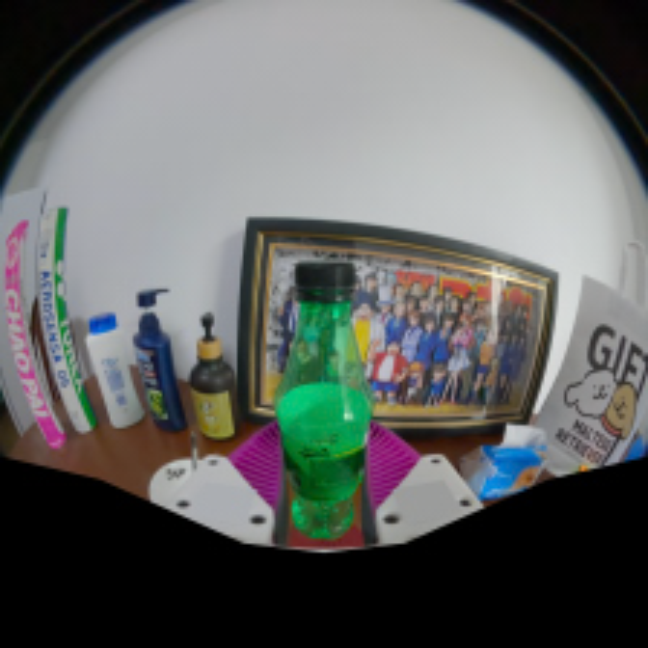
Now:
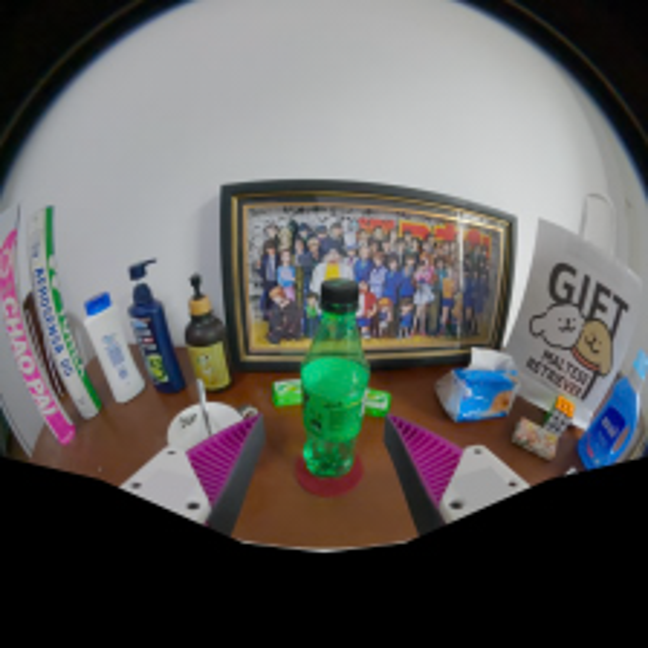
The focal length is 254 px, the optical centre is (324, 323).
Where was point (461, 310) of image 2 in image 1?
[495, 378]
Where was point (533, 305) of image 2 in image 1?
[571, 372]
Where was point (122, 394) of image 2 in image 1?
[119, 420]
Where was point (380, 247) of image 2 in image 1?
[417, 305]
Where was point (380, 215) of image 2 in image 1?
[419, 269]
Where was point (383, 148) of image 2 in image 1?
[425, 193]
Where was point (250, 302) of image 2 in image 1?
[267, 351]
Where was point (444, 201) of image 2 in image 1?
[487, 255]
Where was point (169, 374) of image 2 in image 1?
[169, 412]
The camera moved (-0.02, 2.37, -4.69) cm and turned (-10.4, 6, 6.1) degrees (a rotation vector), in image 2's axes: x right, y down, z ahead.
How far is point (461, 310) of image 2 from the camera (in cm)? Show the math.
Same point in image 1: (495, 378)
Lens distortion: too large to triangulate
Estimated depth ≈ 48.7 cm
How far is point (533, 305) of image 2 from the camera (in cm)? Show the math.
Same point in image 1: (571, 372)
Lens distortion: too large to triangulate
Estimated depth ≈ 35.5 cm
